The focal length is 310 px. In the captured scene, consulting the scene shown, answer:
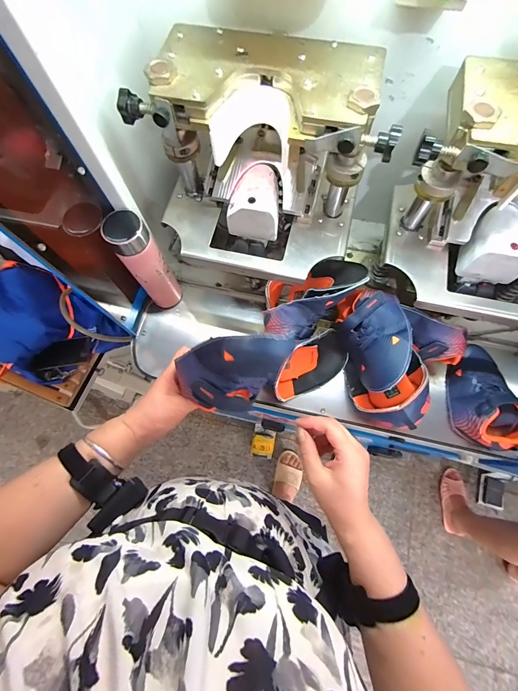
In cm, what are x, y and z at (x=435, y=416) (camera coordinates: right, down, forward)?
(35.3, 14.3, 61.6)

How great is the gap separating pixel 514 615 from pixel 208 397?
1598 millimetres

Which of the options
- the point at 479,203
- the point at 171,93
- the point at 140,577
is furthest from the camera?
the point at 479,203

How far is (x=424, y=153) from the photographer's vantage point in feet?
1.181

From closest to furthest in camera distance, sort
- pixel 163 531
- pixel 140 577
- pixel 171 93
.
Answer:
pixel 140 577 → pixel 163 531 → pixel 171 93

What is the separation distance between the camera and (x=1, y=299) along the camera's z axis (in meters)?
0.783

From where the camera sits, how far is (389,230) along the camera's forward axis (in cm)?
51.3

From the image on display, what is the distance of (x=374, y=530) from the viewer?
0.343m

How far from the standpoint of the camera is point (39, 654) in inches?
7.02

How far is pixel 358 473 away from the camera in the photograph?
34.7 centimetres

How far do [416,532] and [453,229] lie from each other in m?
1.242

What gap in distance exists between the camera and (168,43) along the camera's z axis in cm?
40.0

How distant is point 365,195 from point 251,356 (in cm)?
52.3

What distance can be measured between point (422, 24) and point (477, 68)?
0.100 metres

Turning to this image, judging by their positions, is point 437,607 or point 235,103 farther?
point 437,607

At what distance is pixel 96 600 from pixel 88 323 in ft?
2.587

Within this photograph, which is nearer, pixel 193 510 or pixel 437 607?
pixel 193 510

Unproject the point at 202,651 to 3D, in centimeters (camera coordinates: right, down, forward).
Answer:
(-3.5, 19.0, 19.0)

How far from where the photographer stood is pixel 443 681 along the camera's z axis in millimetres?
279

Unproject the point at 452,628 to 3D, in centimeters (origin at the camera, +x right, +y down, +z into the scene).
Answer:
(71.3, 104.5, 113.3)

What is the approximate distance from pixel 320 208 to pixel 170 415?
414mm

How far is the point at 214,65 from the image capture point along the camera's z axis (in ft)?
1.263

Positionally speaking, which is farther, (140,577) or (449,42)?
(449,42)
